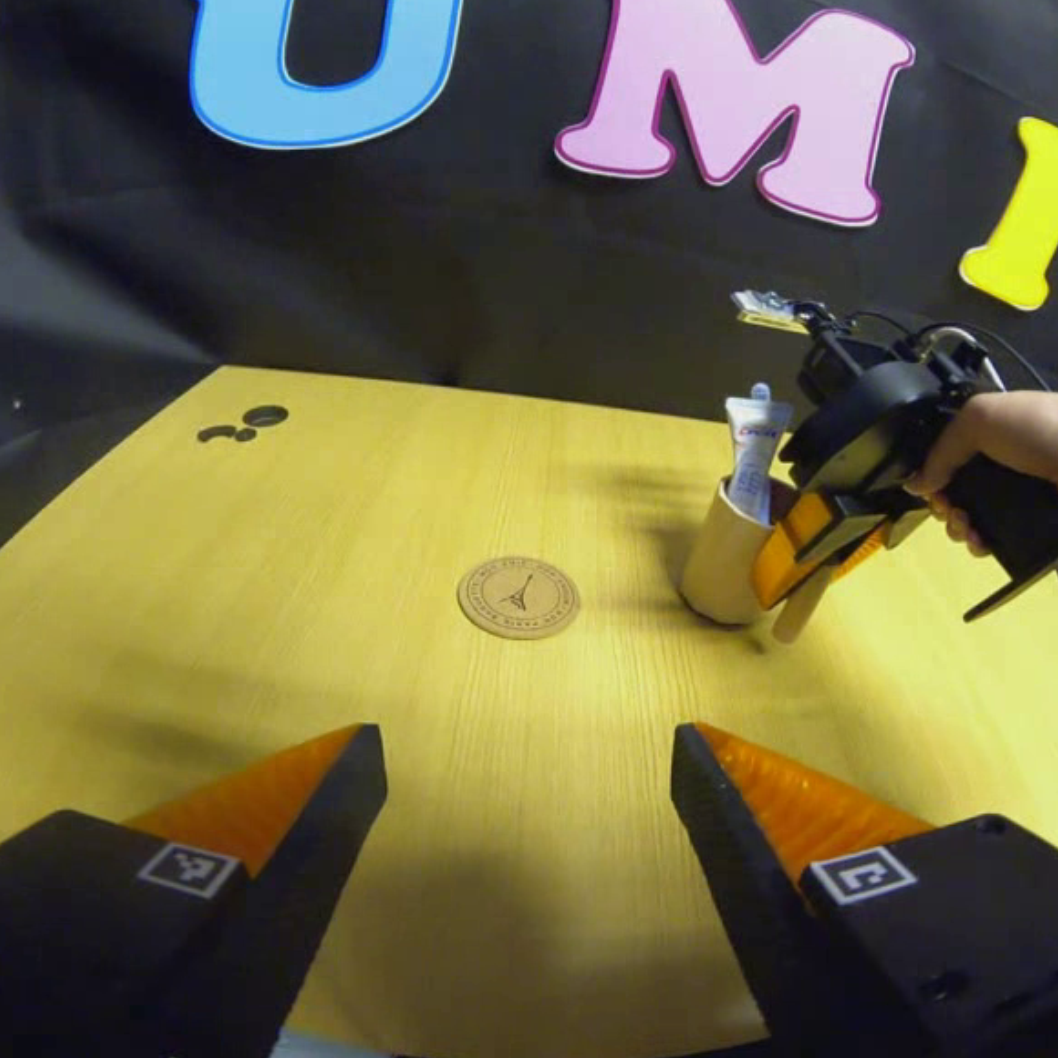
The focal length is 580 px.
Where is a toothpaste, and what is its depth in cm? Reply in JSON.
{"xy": [754, 451], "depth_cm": 37.5}
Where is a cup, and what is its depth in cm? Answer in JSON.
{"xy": [723, 560], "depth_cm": 38.5}
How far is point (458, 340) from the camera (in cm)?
65.8
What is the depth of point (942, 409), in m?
0.24
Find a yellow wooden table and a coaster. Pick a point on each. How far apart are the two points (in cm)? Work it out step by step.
Yellow wooden table: at (190, 628), depth ~ 33.6 cm
Coaster: at (518, 601), depth ~ 41.5 cm
Offset in the image plane ~ 22.3 cm
Depth offset = 41.5 - 33.6 = 7.9 cm
Total distance = sqrt(offset in the image plane**2 + depth offset**2) = sqrt(22.3**2 + 7.9**2) = 23.7 cm
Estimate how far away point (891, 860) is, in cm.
6.4
